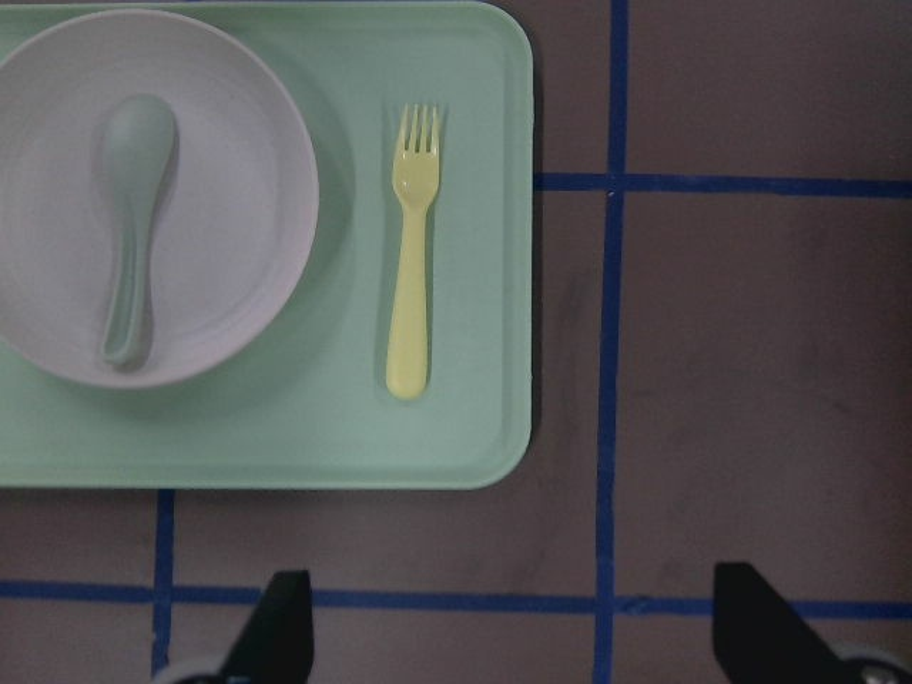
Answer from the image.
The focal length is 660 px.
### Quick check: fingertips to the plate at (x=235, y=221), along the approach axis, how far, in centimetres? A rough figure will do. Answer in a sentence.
Along the tool axis, the plate at (x=235, y=221) sits beyond the tool tip by 21 centimetres.

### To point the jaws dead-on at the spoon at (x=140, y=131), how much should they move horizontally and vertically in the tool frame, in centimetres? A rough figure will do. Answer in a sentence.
To center the spoon at (x=140, y=131) on the tool axis, the gripper moves 18 centimetres to the left and 15 centimetres up.

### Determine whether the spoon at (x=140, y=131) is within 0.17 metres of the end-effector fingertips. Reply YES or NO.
NO

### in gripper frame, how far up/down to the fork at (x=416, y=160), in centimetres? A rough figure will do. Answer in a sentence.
In the end effector's frame, the vertical correction needed to align with the fork at (x=416, y=160) is 14 centimetres up.

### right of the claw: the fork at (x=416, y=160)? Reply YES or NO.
NO

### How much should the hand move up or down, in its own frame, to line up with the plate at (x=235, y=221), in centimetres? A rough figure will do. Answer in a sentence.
The TCP, moving up or down in the gripper's frame to center on the plate at (x=235, y=221), needs to go 10 centimetres up.

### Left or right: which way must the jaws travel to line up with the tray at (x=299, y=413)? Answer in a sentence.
To grasp the tray at (x=299, y=413), the jaws have to slide left.

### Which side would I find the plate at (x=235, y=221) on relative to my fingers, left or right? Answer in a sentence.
The lateral correction needed for the plate at (x=235, y=221) is to the left.

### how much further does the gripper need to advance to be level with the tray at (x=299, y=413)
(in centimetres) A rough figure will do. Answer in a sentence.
Moving straight along its axis, the tool tip reaches the level of the tray at (x=299, y=413) after 20 centimetres.

